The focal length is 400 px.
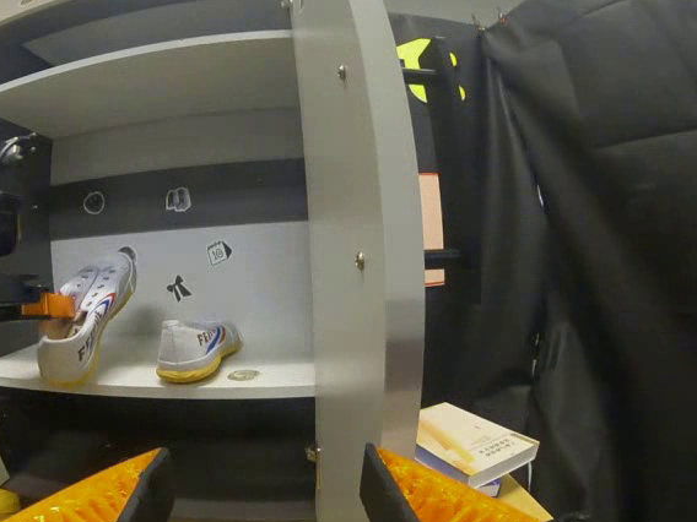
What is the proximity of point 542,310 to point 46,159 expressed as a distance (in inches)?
47.19

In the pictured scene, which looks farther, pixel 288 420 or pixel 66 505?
pixel 288 420

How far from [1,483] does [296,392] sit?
1.513 ft

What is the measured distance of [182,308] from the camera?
60.8cm

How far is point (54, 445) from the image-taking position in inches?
17.27

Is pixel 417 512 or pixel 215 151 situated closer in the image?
pixel 417 512

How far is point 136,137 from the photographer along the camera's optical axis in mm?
588

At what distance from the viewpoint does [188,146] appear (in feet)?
1.987

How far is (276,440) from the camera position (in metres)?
0.569

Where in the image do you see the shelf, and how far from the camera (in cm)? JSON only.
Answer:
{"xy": [216, 379], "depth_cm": 39.0}

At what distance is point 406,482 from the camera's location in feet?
0.357

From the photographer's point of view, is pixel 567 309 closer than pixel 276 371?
No

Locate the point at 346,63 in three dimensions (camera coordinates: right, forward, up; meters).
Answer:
(0.004, 0.150, 0.097)

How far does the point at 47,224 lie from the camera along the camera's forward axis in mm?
549

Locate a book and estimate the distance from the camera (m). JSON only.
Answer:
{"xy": [474, 445], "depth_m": 0.618}

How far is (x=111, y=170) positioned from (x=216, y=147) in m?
0.197

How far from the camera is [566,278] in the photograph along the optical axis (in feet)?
2.839

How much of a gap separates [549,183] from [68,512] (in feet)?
3.463

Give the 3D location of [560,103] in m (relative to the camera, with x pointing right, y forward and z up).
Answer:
(0.530, 0.770, 0.430)
